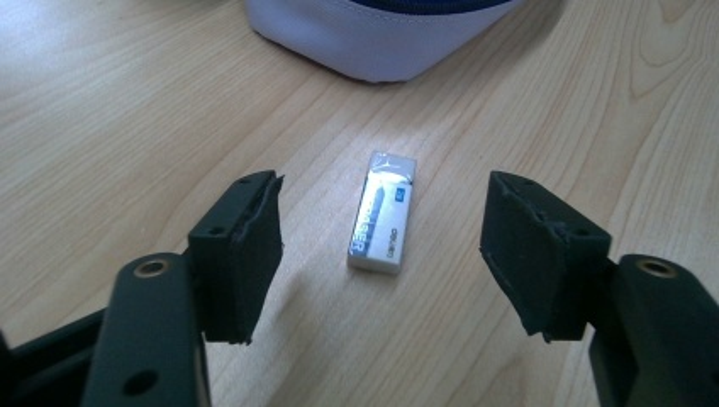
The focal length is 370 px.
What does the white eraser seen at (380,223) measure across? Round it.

2 cm.

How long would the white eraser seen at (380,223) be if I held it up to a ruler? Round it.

4 cm.

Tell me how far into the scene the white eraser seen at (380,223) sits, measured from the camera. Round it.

13 cm.

